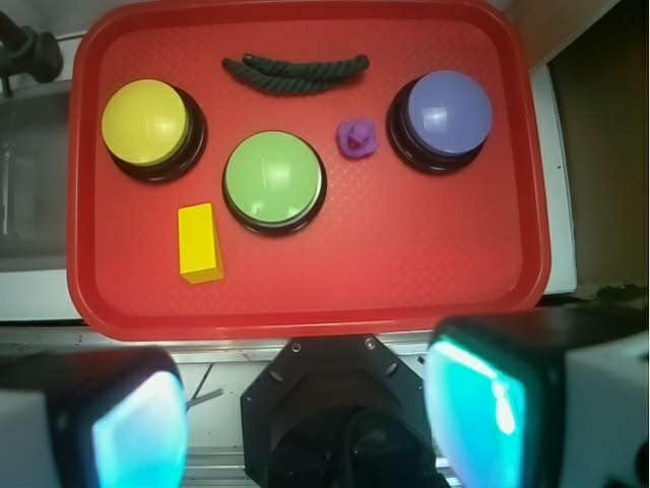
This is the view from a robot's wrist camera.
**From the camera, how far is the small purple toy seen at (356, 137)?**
about 26.5 cm

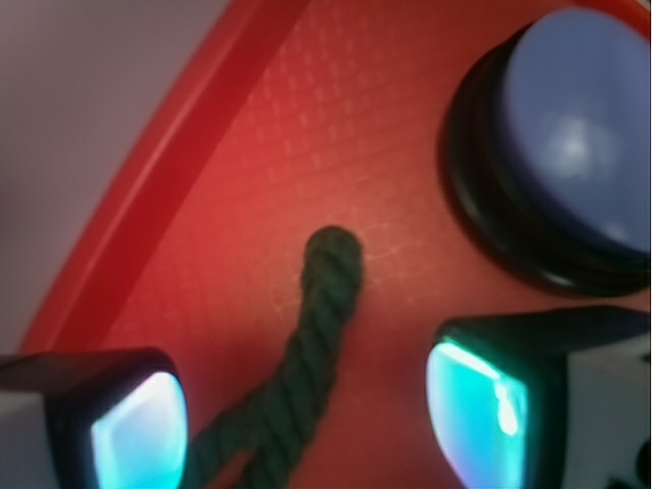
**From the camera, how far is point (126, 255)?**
about 10.6 cm

